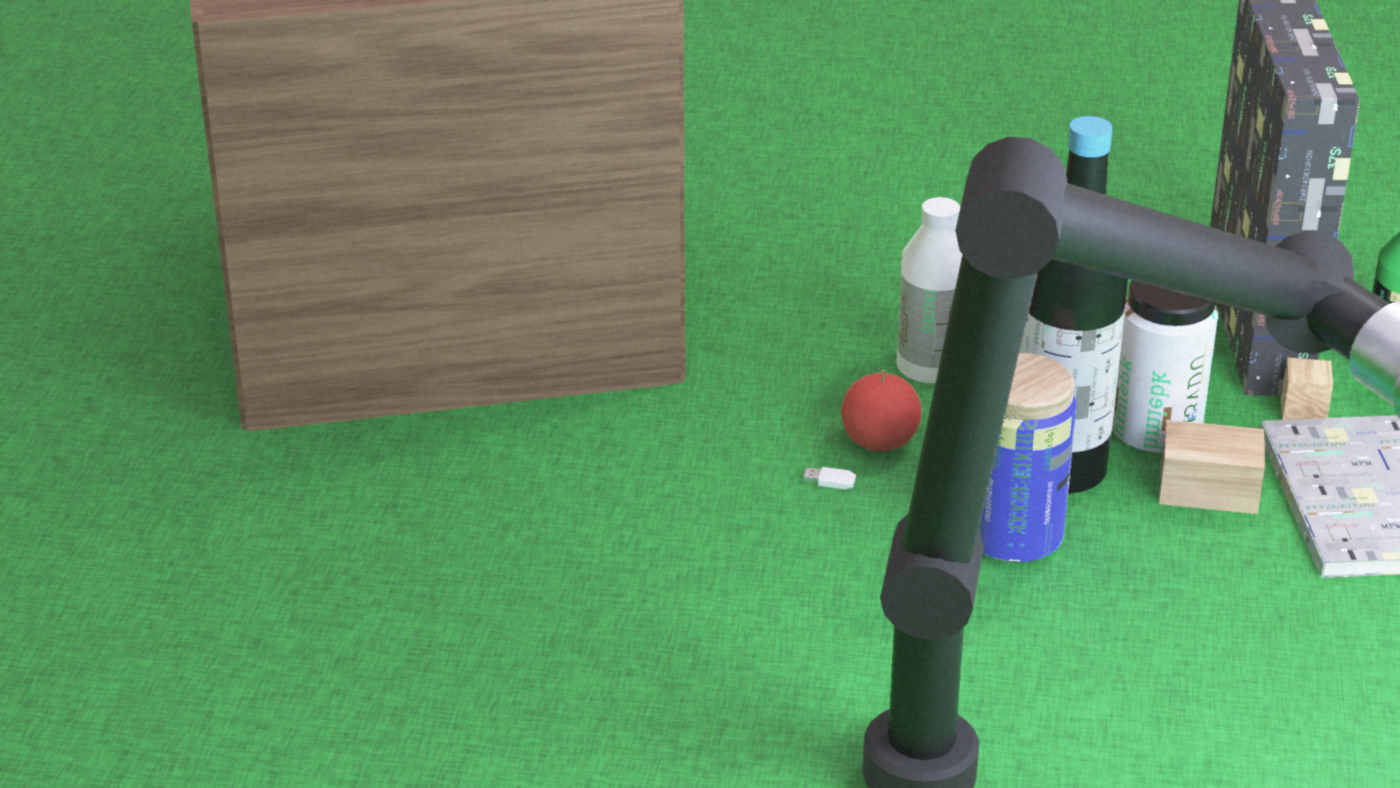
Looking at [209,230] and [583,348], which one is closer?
[583,348]

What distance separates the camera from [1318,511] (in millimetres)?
1946

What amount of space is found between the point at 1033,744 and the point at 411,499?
0.530 metres

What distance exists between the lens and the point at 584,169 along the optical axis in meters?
1.987

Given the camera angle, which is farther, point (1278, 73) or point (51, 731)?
point (1278, 73)

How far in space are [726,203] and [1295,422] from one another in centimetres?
58.4

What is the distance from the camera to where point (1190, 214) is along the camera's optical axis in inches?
92.28

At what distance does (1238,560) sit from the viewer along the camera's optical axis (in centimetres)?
192.0

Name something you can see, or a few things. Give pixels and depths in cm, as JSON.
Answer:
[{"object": "box", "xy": [1280, 155], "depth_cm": 197.5}]

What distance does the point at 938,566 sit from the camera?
5.207 ft

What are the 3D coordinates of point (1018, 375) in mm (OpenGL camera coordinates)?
(231, 13, -1865)

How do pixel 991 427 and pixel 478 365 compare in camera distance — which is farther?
pixel 478 365

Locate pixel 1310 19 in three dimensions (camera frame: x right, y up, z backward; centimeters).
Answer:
(48.9, 30.0, -206.0)

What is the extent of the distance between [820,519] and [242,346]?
1.550 feet

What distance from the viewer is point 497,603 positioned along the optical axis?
1.879 metres

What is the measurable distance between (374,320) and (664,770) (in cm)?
48.7

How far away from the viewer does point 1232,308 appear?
7.054 ft

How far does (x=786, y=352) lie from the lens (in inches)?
84.83
